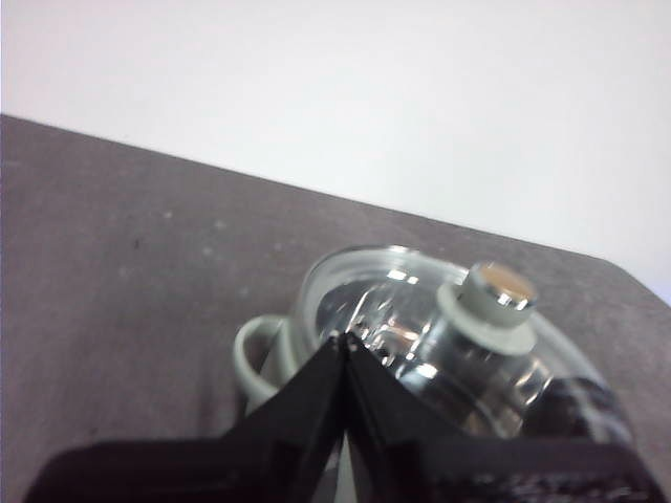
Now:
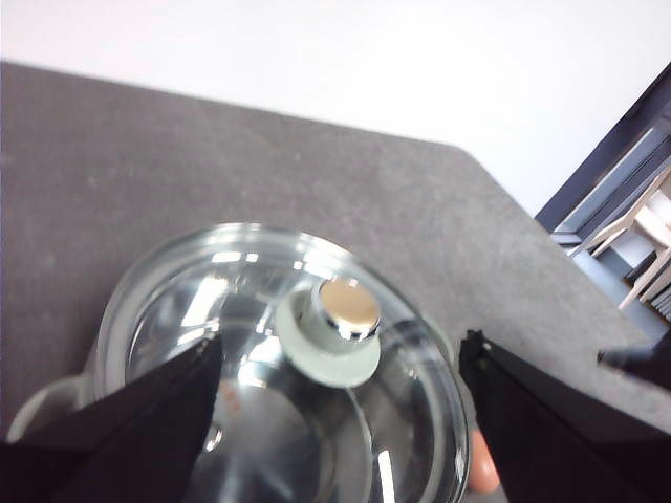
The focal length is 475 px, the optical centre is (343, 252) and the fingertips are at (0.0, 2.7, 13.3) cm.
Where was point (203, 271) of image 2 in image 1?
[372, 282]
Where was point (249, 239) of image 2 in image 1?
[410, 264]
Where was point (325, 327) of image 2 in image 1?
[485, 295]
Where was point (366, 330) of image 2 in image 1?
[523, 302]
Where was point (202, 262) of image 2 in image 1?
[371, 274]
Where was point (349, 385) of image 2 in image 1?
[507, 351]
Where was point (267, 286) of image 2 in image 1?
[422, 310]
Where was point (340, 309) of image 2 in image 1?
[499, 283]
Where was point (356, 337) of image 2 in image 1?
[514, 306]
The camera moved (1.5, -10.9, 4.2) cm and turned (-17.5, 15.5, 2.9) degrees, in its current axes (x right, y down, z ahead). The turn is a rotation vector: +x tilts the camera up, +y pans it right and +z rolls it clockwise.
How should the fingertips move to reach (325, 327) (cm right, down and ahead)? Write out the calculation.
In image 1: (485, 295)
Lens distortion: small
With the camera's turn undone = (485, 295) rotated by (17.5, -15.5, -2.9) degrees = (351, 145)
Disparity in y = 145 − 327 = -182 px
Pixels from centre = 145 − 252 = -107 px
Depth = (focal length × move down − pixels from centre × move ahead) / disparity = (475 × (-10.9) − (-107) × 4.2) / (-182) = (-5177.5 − (-449.4)) / (-182) = -4728.1 / (-182) = 26.0 cm
Right of the camera = (x − centre x) × depth / focal length = (325 − 343) × 26.0 / 475 = -1.0 cm
Down from the camera = (y − centre y) × depth / focal length = (327 − 252) × 26.0 / 475 = 4.1 cm
Offset = (right, down, depth) − fingertips = (-1.0, 4.1, 26.0) − (0.0, 2.7, 13.3) = (-1.0, 1.4, 12.7) cm
Between the fingers? no
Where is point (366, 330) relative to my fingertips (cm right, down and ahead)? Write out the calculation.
In image 1: (523, 302)
Lens distortion: small
With the camera's turn undone = (523, 302) rotated by (17.5, -15.5, -2.9) degrees = (386, 150)
Disparity in y = 150 − 330 = -180 px
Pixels from centre = 150 − 252 = -102 px
Depth = (focal length × move down − pixels from centre × move ahead) / disparity = (475 × (-10.9) − (-102) × 4.2) / (-180) = (-5177.5 − (-428.4)) / (-180) = -4749.1 / (-180) = 26.4 cm
Right of the camera = (x − centre x) × depth / focal length = (366 − 343) × 26.4 / 475 = 1.3 cm
Down from the camera = (y − centre y) × depth / focal length = (330 − 252) × 26.4 / 475 = 4.3 cm
Offset = (right, down, depth) − fingertips = (1.3, 4.3, 26.4) − (0.0, 2.7, 13.3) = (1.3, 1.6, 13.1) cm
Between the fingers? no
